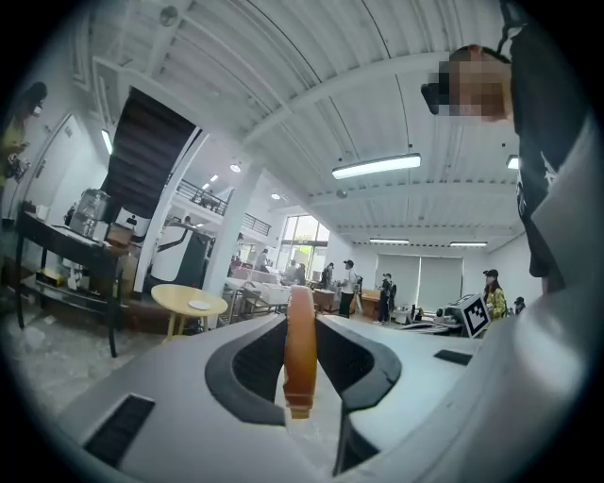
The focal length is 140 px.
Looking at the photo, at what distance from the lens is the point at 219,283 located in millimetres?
1638

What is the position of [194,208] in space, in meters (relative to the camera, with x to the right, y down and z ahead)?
(-4.813, -1.530, 5.458)

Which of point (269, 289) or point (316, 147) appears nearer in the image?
point (269, 289)

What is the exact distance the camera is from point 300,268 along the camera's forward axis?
14.580 ft

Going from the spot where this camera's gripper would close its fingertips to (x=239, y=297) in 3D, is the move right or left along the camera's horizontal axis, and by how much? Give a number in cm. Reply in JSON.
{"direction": "left", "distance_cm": 77.6}

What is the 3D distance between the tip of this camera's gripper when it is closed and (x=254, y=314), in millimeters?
1925

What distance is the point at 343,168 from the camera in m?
1.761

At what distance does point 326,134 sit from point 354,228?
3229 millimetres

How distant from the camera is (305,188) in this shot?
296.4cm

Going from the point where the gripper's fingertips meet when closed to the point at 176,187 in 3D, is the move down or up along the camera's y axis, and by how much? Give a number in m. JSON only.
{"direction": "up", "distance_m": 0.728}

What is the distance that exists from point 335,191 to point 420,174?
1.612 meters

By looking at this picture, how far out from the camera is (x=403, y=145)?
4.702ft

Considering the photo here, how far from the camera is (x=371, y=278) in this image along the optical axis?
514.9 cm

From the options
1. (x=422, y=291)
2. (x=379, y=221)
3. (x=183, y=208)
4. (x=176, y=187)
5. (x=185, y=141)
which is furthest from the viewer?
(x=183, y=208)

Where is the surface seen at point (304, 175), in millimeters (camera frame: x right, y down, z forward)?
(42, -1267, 2588)

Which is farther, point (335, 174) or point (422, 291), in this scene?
point (422, 291)

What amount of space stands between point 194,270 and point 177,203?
531.3cm

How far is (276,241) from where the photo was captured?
685.7 cm

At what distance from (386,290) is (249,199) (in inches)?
171.48

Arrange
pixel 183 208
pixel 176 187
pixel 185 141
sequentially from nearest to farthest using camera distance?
pixel 176 187, pixel 185 141, pixel 183 208

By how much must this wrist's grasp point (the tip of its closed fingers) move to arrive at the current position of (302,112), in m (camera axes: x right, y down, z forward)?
(-0.004, -1.612, 1.263)

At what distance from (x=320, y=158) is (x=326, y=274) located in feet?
13.514

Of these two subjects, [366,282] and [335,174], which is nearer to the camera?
[335,174]

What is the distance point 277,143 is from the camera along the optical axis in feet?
6.308

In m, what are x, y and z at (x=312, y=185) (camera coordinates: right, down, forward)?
(0.220, -1.167, 2.816)

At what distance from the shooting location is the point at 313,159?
213.0cm

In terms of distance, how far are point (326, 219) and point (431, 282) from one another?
179.54 inches
